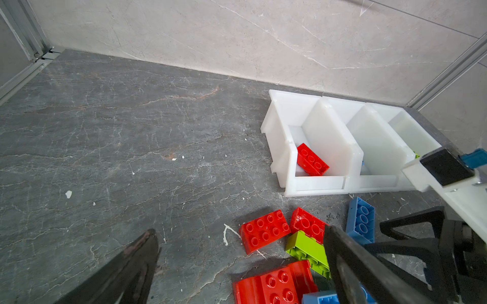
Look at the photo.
What is the forward (approach-axis) distance from the jaw tips to the red two-by-four brick seen at x=266, y=229?

Around 9.4 cm forward.

For alignment with the red two-by-four brick seen at x=266, y=229, what lateral step should the arm take?

Best guess: 3.2 cm right.

how should the end effector move to reach the lime green lego seen at x=303, y=247, relative to itself

Go 7.6 cm right, 11.3 cm down and 7.2 cm forward.

How far ahead, along the approach direction, is the blue two-by-four studded plastic brick seen at x=361, y=220 from the gripper fingers?

It's 12.6 cm.

